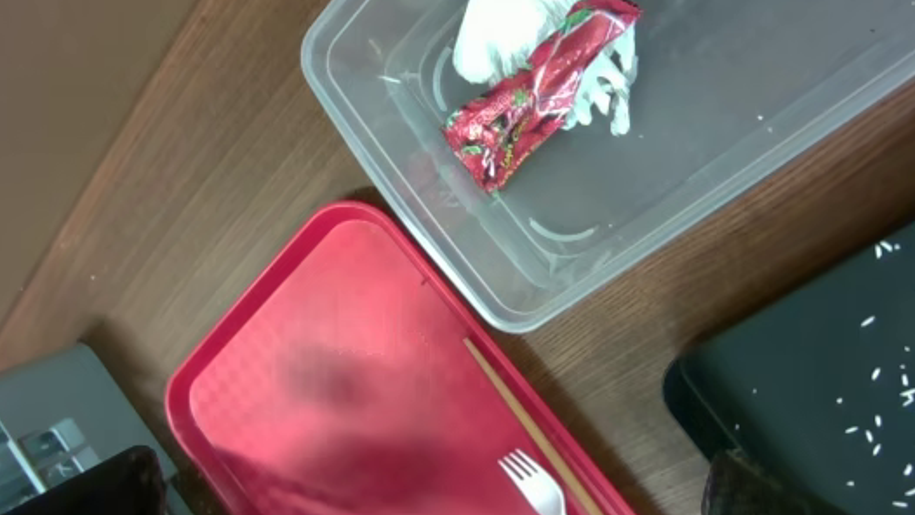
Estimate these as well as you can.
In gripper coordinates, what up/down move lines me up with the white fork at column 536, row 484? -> 0.219 m down.
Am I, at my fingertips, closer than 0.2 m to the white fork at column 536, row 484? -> Nope.
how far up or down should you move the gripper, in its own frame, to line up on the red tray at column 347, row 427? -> 0.225 m down.
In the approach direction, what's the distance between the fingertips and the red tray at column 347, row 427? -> 0.277 m.
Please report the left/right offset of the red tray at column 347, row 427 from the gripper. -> 0.069 m to the left.
